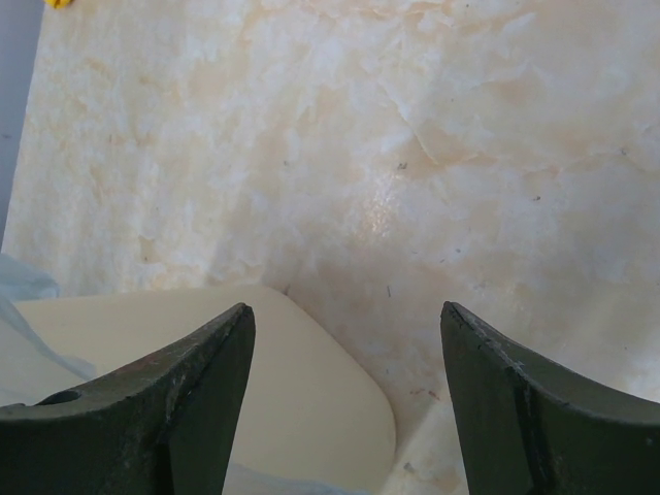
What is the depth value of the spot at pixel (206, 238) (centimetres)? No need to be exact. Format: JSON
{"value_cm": 41}

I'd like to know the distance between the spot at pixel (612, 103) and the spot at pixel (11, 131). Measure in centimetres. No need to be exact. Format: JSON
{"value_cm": 74}

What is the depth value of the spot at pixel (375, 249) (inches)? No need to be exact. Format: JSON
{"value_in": 12}

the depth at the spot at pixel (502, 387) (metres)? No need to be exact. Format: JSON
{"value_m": 0.09}

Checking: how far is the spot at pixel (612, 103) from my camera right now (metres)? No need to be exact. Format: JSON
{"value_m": 0.22}

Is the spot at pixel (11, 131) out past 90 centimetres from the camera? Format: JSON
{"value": false}

